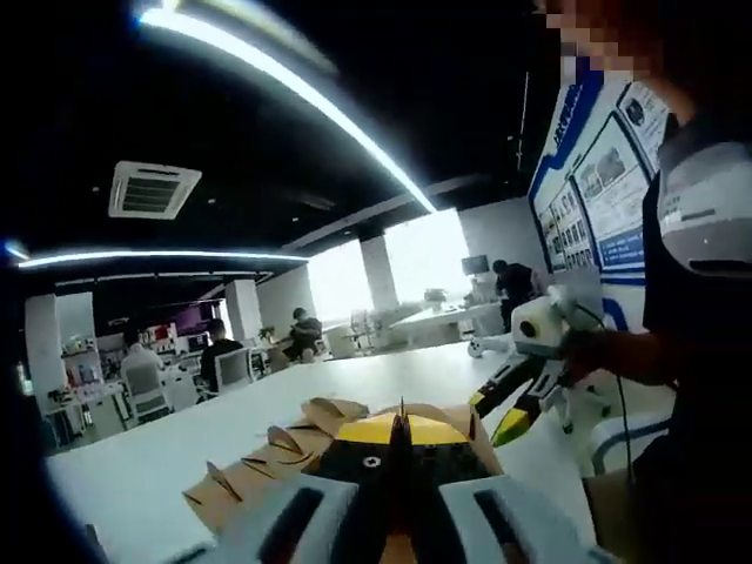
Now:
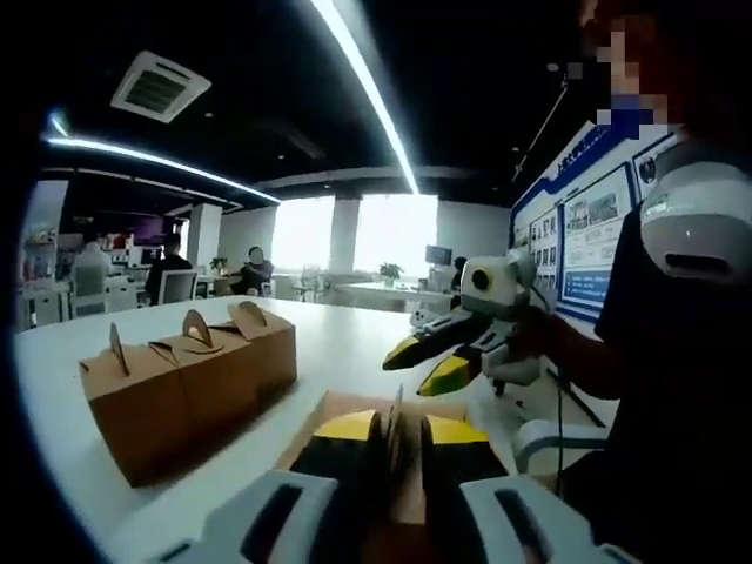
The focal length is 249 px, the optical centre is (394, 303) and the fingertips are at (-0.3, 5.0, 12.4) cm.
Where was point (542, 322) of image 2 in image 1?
[590, 346]
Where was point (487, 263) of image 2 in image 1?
[530, 313]
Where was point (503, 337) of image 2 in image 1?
[556, 378]
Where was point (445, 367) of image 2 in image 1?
[509, 420]
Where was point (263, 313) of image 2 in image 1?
[336, 404]
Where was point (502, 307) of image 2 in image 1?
[551, 349]
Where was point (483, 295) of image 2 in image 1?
[533, 340]
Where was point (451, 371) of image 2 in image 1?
[514, 424]
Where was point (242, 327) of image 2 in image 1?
[320, 423]
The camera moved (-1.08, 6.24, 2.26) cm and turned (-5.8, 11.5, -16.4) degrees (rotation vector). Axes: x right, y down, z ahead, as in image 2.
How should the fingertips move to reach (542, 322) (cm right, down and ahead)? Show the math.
Same point in image 1: (590, 346)
Lens distortion: too large to triangulate
Depth ≈ 26.1 cm
Right of the camera ≈ 17.8 cm
Down from the camera ≈ 2.3 cm
Offset = (right, down, depth) - fingertips = (17.8, 2.3, 26.1) - (-0.3, 5.0, 12.4) = (18.1, -2.7, 13.7) cm
Between the fingers? no
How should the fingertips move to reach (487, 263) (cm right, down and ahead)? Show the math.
Same point in image 1: (530, 313)
Lens distortion: too large to triangulate
Depth ≈ 25.8 cm
Right of the camera ≈ 10.2 cm
Down from the camera ≈ -4.3 cm
Offset = (right, down, depth) - fingertips = (10.2, -4.3, 25.8) - (-0.3, 5.0, 12.4) = (10.5, -9.3, 13.4) cm
Between the fingers? no
